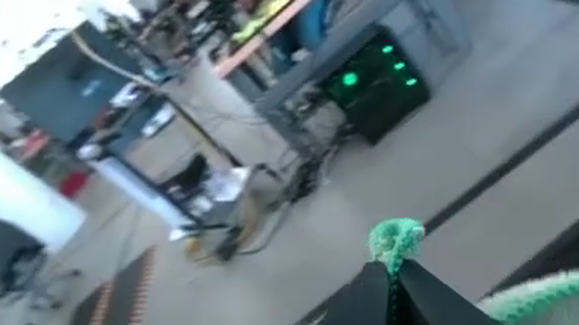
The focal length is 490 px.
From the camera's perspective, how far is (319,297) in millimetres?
2120

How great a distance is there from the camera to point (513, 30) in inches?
101.08

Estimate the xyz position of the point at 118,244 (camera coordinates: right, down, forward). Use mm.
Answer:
(-1503, 733, 4483)

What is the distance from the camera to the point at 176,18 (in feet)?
10.83

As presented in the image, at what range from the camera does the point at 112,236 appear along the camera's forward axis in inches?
187.79

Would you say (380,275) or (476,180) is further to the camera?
(476,180)

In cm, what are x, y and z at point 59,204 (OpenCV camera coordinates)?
(-230.3, 44.0, 518.5)

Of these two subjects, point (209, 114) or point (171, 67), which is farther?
point (209, 114)

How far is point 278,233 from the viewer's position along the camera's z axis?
109.34 inches

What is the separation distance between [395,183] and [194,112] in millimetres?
1607

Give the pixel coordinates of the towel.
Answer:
[396,238]

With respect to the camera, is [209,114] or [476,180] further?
[209,114]

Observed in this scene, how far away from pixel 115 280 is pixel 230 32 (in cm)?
219.6

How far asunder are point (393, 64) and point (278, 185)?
1069mm

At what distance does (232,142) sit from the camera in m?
3.69

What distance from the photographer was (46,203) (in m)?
5.14

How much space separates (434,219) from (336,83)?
101.5cm

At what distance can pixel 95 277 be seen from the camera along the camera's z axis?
14.018 ft
